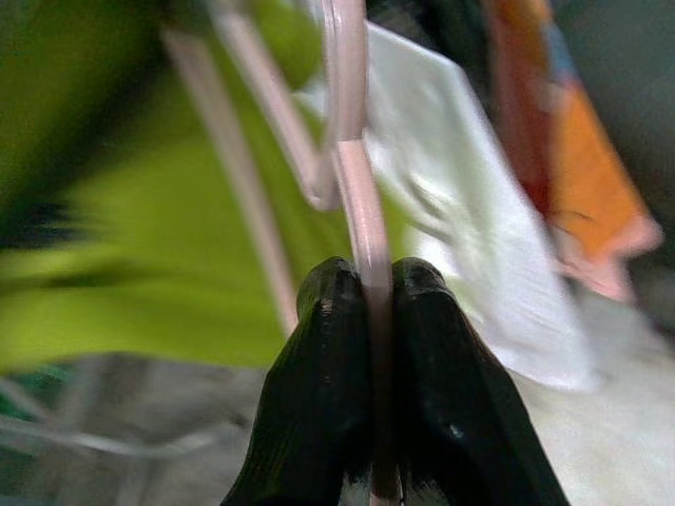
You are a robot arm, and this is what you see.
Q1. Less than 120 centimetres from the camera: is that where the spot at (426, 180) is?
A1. Yes.

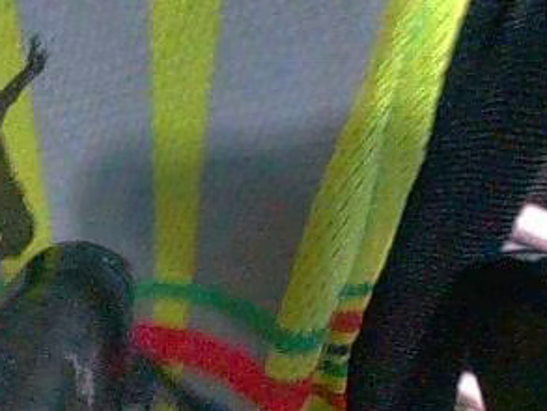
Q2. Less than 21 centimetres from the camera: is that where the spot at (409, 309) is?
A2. Yes.

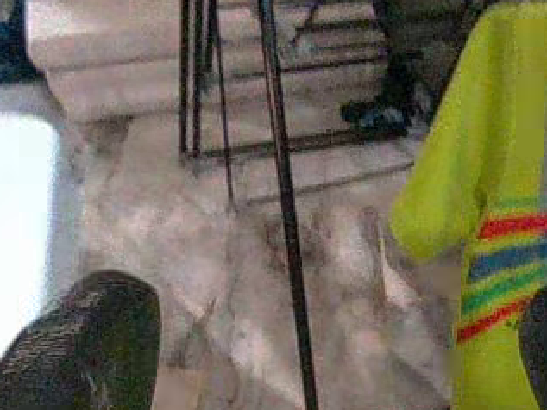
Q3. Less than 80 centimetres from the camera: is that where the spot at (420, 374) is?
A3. No.

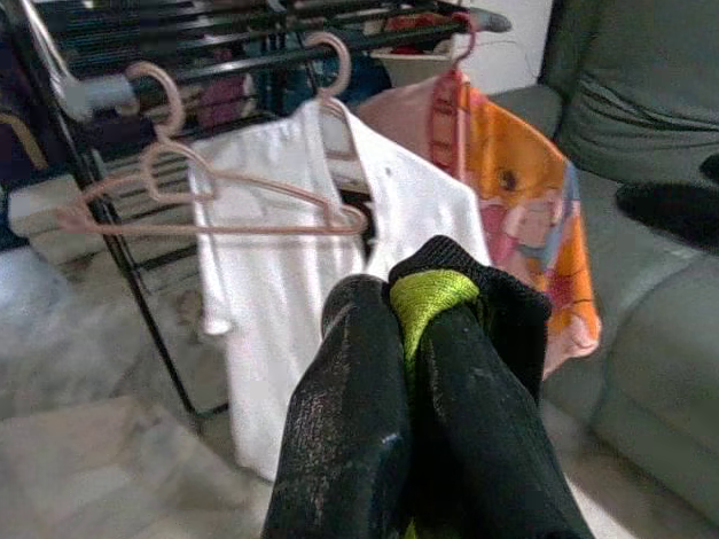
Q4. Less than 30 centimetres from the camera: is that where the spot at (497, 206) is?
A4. No.

